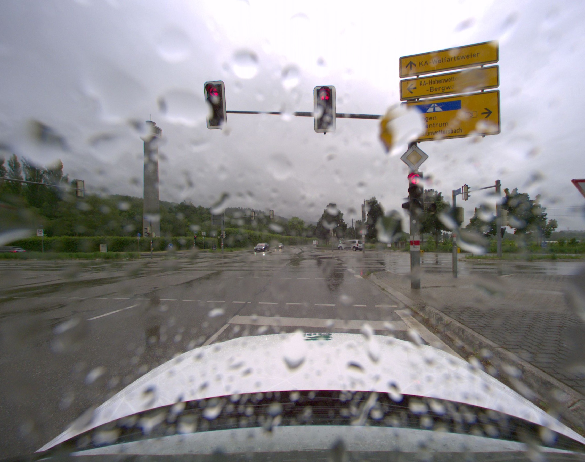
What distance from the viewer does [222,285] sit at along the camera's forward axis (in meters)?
8.77

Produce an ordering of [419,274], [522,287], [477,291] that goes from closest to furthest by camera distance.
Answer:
[477,291] < [522,287] < [419,274]

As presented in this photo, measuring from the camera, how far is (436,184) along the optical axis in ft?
23.9

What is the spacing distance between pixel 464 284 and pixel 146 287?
10.7 meters

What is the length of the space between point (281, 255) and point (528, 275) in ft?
68.5

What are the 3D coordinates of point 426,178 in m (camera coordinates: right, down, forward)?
(4.07, -1.56, 7.33)

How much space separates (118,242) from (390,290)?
49.8m

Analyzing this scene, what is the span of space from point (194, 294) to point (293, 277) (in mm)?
4160

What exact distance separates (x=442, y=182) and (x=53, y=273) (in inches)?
776

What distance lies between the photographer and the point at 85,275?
13.1 m

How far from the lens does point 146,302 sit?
6.68 m

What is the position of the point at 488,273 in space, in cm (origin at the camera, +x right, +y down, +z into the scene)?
(846, 181, 1018)

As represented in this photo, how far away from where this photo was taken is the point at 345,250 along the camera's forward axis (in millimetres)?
36821

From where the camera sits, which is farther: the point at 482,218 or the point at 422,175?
the point at 482,218

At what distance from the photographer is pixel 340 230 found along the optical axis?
51.3m

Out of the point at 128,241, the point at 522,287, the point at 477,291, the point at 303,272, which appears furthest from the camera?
the point at 128,241

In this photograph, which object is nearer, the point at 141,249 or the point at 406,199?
the point at 406,199

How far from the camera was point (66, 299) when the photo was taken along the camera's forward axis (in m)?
7.30

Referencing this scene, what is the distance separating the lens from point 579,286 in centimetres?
711

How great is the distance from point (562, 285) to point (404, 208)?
5674 mm

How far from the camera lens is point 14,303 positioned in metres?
7.06

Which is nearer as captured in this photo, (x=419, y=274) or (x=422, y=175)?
(x=422, y=175)

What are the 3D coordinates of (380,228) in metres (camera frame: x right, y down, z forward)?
(16.08, -0.38, 44.43)
